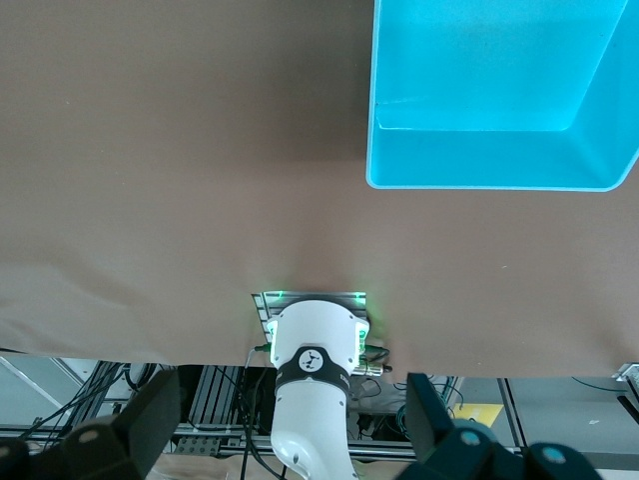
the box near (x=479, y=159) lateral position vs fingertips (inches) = right: 7
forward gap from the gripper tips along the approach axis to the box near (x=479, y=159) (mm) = 251
